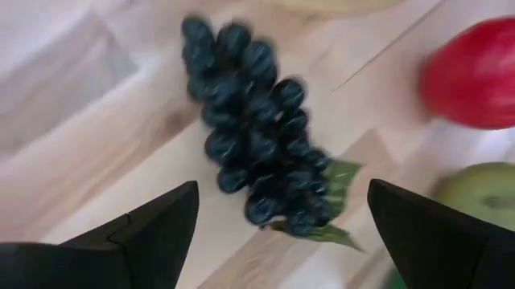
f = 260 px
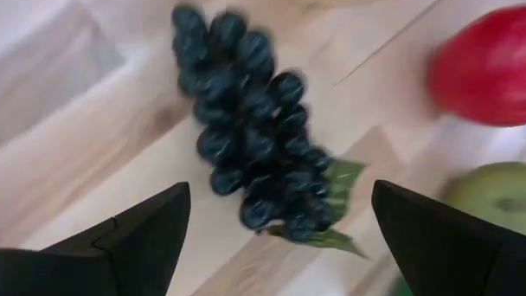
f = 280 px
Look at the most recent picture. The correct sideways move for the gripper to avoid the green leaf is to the left.
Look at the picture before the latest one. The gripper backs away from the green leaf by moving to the left.
